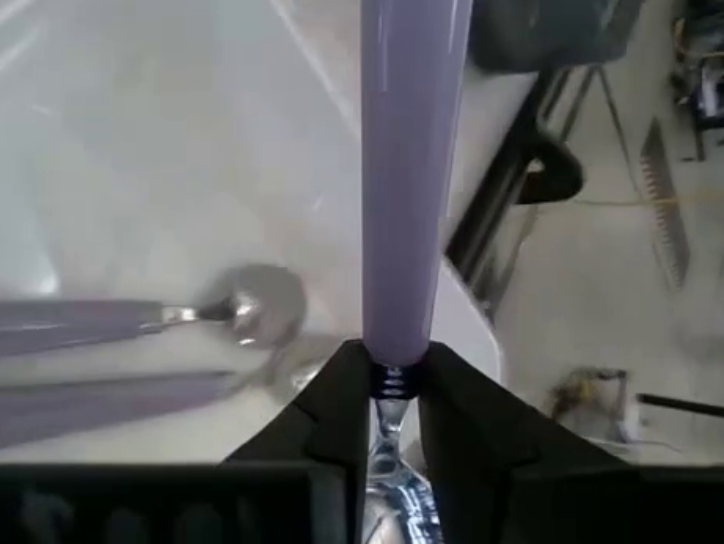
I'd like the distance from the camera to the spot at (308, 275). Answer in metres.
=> 0.249
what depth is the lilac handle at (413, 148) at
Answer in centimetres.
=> 7.3
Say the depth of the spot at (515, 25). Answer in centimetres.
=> 32.6
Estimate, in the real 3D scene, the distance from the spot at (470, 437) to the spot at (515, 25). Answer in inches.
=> 12.7
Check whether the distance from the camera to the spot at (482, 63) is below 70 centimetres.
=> yes
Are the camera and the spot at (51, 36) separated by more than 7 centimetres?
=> yes
